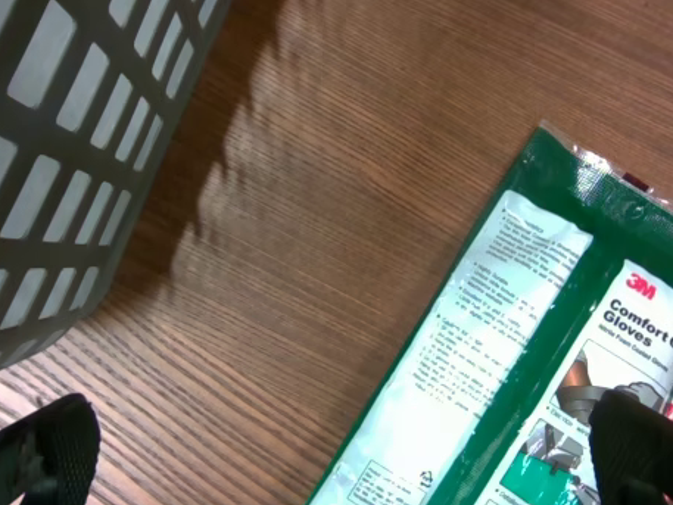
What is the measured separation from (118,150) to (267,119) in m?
0.098

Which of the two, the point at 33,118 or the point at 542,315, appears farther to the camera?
the point at 542,315

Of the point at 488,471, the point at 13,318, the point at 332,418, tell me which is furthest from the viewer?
the point at 332,418

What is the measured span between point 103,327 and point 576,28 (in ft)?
1.029

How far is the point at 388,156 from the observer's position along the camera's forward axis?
265 mm

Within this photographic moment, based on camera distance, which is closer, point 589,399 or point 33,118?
point 33,118

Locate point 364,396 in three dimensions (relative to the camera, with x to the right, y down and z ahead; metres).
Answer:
(0.015, 0.077, 0.256)

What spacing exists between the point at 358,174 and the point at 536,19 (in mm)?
136

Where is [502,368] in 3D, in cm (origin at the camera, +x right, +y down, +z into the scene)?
(8.5, 5.9, 24.0)

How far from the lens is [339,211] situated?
26.3cm

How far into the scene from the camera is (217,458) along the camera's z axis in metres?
0.257

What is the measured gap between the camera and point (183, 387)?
25.9 cm

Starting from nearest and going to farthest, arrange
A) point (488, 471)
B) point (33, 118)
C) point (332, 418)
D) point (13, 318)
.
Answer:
1. point (33, 118)
2. point (13, 318)
3. point (488, 471)
4. point (332, 418)

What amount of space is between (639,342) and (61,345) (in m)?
0.305

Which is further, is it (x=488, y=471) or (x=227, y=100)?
(x=227, y=100)

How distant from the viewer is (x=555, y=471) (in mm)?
232

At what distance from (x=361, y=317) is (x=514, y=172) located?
116mm

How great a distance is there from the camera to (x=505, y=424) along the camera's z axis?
0.776ft

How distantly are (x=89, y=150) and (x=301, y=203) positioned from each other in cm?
11.7

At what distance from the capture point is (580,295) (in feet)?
0.794

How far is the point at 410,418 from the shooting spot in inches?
9.39

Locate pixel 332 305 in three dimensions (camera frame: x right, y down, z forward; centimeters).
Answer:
(-0.2, 2.9, 26.0)

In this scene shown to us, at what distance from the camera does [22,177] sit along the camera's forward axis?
13.9 cm
